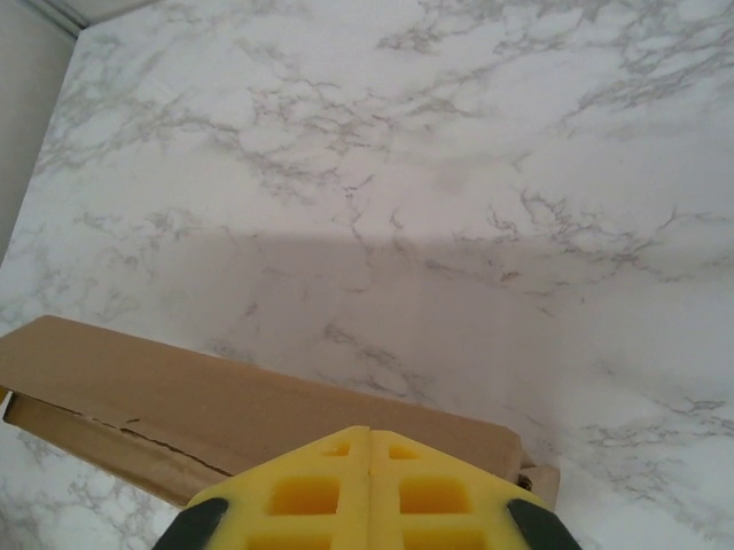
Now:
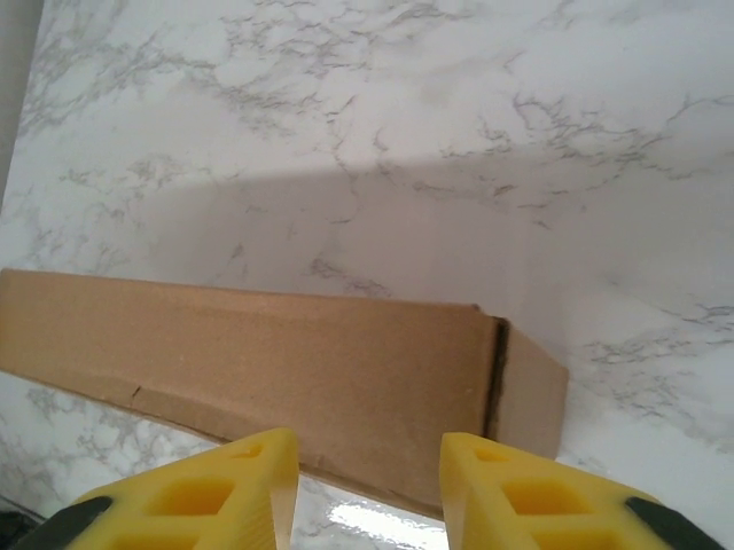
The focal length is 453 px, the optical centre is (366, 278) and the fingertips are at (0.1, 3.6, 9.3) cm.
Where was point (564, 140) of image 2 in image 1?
[566, 236]
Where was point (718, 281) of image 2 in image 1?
[702, 377]
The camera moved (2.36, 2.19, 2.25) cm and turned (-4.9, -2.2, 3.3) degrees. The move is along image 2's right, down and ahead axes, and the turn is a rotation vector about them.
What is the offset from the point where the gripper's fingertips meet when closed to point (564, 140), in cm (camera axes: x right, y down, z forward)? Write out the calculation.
In image 1: (566, 236)
Lens distortion: small
With the camera's turn undone = (566, 236) rotated by (4.9, 2.2, -3.3) degrees = (586, 183)
Parallax in y = 183 − 140 = 43 px
Pixels from centre = 183 − 278 = -95 px
Depth = (focal length × move down − pixels from centre × move ahead) ÷ parallax = (453 × 2.19 − (-95) × 2.25) ÷ 43 = (992.07 − (-213.75)) ÷ 43 = 1205.82 ÷ 43 = 28.0 cm
Right of the camera ≈ 12.4 cm
Down from the camera ≈ -8.7 cm
Offset = (right, down, depth) − fingertips = (12.4, -8.7, 28.0) − (0.1, 3.6, 9.3) = (12.3, -12.3, 18.7) cm
Between the fingers? no
